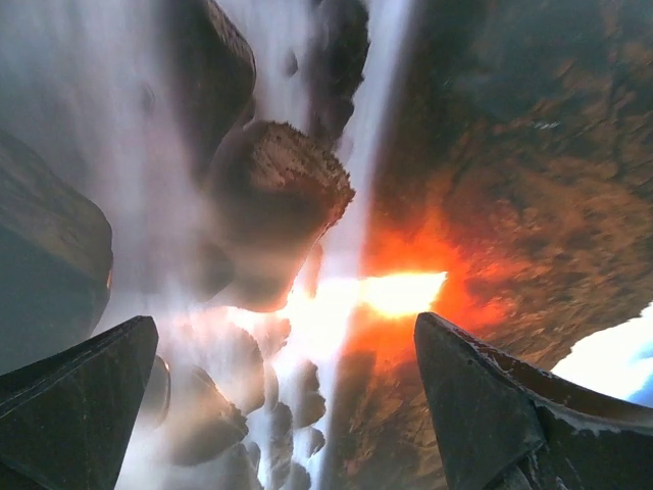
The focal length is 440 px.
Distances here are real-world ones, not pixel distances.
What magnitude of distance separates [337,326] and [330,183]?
0.064 meters

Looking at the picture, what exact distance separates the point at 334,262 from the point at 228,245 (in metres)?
0.041

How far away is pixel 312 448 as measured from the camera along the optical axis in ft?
0.715

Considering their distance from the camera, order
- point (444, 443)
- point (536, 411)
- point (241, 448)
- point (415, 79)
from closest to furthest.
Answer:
1. point (536, 411)
2. point (444, 443)
3. point (415, 79)
4. point (241, 448)

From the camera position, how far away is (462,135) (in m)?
0.155

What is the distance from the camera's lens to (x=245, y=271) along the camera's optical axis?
16.5cm

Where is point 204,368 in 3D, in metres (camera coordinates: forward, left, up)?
(0.183, 0.052, -0.052)

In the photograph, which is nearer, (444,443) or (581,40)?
(444,443)

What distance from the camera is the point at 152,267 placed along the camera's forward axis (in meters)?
0.157

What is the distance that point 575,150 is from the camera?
0.549ft

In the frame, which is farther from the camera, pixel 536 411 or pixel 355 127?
pixel 355 127

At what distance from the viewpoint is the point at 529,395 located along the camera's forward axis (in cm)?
8.0

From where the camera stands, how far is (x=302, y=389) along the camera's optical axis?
198 millimetres

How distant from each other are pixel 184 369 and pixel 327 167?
0.338 ft

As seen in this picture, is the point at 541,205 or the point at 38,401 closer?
the point at 38,401

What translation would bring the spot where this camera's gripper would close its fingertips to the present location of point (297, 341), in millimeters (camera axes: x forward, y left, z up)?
(38, -1, -14)

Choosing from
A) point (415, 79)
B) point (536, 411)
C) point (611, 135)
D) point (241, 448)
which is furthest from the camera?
point (241, 448)

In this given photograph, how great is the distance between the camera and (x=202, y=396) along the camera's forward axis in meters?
0.190

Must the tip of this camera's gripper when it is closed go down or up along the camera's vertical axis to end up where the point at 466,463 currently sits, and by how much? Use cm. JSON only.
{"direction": "down", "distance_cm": 2.6}

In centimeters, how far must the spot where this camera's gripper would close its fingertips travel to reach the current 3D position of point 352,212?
4.7

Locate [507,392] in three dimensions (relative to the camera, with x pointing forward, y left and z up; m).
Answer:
(0.084, -0.034, -0.028)

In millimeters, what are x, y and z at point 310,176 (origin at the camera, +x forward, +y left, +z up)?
(152, 6, 24)

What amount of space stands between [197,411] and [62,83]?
142 mm

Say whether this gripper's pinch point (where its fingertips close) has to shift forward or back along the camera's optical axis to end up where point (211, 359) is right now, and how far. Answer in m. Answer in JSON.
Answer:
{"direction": "forward", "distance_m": 0.034}

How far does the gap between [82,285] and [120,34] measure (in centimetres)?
8.7

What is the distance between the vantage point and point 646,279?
20.6cm

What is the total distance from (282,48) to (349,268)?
83 millimetres
